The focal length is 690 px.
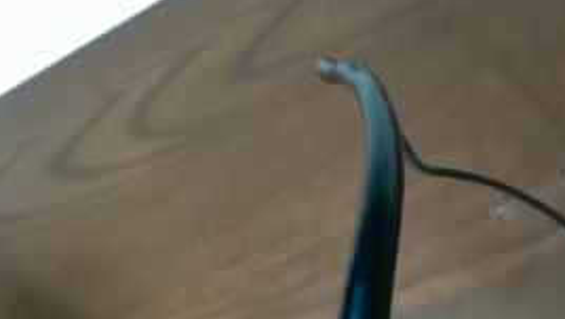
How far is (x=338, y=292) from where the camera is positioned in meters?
0.522

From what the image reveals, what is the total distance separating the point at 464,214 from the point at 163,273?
10.17 inches

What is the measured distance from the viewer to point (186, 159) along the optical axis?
1.976 feet

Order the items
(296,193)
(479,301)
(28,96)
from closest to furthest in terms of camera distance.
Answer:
(479,301) → (296,193) → (28,96)

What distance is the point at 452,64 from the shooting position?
0.526 metres

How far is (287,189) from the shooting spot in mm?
557

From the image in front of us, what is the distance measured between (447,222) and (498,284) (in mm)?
57

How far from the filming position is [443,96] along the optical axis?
1.716 feet

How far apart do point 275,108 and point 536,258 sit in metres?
0.241

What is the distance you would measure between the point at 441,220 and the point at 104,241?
30.1 centimetres

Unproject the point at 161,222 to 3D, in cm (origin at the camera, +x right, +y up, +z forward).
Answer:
(-10.4, -5.6, 59.8)

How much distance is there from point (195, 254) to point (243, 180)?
2.94 inches

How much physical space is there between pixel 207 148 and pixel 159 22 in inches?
5.40

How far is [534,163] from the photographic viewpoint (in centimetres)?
48.5

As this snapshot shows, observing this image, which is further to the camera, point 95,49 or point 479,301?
point 95,49

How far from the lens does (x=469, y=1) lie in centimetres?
53.1

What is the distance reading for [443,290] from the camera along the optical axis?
0.491 metres

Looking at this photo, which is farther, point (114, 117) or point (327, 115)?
point (114, 117)

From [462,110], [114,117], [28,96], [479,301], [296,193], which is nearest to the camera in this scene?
[479,301]

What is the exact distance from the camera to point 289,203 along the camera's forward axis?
1.817 ft

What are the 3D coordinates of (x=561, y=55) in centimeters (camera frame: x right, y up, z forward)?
(20.5, 7.5, 49.4)

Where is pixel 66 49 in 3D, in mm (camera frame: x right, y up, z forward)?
(-207, 105, 675)

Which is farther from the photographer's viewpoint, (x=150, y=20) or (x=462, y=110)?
(x=150, y=20)
